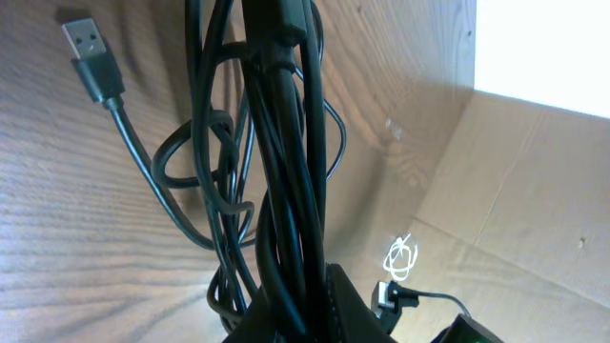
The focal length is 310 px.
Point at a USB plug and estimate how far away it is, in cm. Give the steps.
Location: (96, 66)
Opposite edges: (75, 69), (111, 51)
Apparent size = √((111 - 75)² + (69 - 51)²) = 40 px
True size ≈ 1.6 cm
Distance from the camera = focal length × true size / apparent size = 310 × 1.6 / 40 = 12.4 cm
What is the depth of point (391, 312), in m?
0.368
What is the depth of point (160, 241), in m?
0.194
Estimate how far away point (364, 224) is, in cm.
53.6
